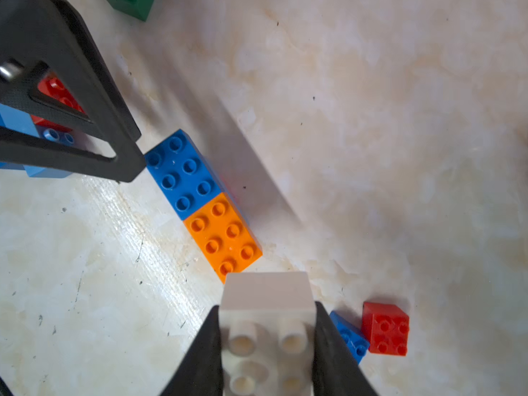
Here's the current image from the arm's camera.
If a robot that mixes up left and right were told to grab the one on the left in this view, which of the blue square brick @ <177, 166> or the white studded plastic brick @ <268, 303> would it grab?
the white studded plastic brick
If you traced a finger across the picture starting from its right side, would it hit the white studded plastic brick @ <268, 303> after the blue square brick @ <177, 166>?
no
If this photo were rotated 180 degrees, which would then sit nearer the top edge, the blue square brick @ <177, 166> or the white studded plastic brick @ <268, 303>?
the white studded plastic brick
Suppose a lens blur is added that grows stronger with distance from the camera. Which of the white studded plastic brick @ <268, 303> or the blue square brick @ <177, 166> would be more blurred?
the blue square brick
